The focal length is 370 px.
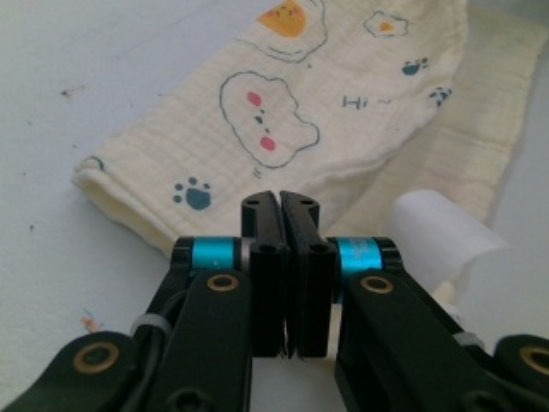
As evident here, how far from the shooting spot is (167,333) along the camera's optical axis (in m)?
0.064

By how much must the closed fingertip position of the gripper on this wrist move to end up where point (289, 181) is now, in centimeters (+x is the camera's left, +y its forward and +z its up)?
(-0.7, 5.6, 1.9)

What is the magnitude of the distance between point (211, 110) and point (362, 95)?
87 mm

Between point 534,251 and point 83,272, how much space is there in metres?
0.187

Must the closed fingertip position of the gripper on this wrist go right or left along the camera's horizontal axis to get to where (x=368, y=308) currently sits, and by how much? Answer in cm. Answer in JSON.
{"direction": "right", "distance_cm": 1.7}

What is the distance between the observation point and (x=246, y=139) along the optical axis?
178 mm

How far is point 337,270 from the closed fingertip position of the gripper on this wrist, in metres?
0.036

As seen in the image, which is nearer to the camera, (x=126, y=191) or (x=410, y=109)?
(x=126, y=191)

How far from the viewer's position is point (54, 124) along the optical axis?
18.3 centimetres

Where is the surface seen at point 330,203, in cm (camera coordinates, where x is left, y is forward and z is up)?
(-2.4, 16.3, 0.1)

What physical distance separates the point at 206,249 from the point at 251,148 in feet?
0.329

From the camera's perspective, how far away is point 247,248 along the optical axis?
8.6cm

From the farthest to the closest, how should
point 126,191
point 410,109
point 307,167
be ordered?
point 410,109, point 307,167, point 126,191

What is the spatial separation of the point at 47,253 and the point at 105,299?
3.3 cm

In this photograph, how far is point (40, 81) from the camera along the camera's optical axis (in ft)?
0.665

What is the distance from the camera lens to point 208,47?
0.776 ft

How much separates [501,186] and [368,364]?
6.12 inches

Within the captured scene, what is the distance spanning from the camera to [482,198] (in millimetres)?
184

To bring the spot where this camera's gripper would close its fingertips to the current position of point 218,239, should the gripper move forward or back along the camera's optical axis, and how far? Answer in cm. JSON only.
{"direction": "back", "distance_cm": 2.7}

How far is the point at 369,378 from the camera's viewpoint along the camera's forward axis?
2.76 inches

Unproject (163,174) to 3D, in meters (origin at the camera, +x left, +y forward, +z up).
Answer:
(0.047, 0.153, 0.013)

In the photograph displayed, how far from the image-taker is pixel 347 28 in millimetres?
247

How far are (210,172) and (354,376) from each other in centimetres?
11.0

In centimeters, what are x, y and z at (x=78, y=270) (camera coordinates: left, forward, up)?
(7.7, 13.9, -2.5)

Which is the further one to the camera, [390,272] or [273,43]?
[273,43]

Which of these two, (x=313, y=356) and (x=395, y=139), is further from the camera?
(x=395, y=139)

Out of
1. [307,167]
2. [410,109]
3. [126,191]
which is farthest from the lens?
[410,109]
